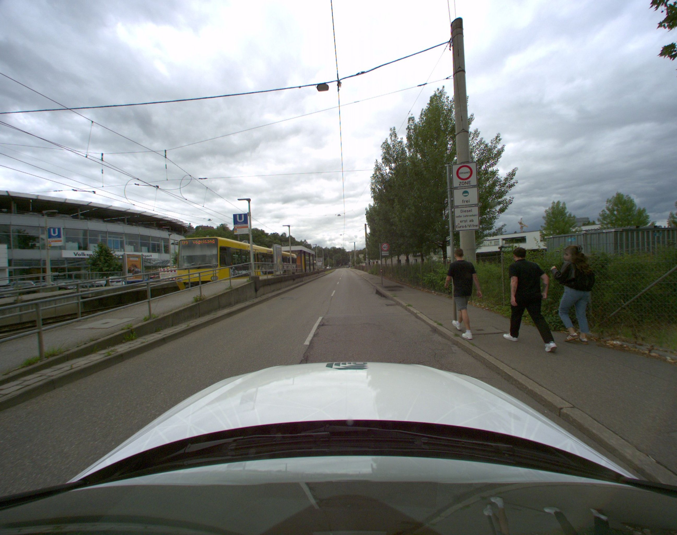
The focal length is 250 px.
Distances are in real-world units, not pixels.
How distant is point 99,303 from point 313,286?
13091mm

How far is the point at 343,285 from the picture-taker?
21106 mm

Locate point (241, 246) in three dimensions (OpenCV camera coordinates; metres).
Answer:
(-6.93, -1.31, 17.29)

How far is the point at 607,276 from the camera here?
5.10m

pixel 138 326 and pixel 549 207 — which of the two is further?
pixel 549 207

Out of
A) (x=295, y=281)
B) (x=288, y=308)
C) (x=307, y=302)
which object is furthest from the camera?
(x=295, y=281)

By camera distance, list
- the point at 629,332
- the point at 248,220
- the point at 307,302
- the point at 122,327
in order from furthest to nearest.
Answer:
the point at 248,220 → the point at 307,302 → the point at 122,327 → the point at 629,332

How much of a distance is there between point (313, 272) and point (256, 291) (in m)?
20.9

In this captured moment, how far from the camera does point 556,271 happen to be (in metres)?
4.43

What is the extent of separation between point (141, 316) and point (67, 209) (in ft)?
175

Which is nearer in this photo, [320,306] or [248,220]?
[320,306]

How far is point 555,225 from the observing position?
127ft

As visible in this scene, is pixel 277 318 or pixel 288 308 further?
pixel 288 308

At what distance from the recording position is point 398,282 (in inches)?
844

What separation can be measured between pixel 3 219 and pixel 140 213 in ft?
49.7

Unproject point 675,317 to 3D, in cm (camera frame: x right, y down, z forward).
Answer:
(650, 99, 495)

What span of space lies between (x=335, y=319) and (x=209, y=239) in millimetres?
10363

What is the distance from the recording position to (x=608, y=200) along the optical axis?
37.8 meters

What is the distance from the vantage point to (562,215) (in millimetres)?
39587

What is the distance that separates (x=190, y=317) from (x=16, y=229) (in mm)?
49357

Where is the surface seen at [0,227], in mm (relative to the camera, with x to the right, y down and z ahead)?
(-47247, -5265, 34961)

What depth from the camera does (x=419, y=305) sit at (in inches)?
357

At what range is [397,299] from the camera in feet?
36.2
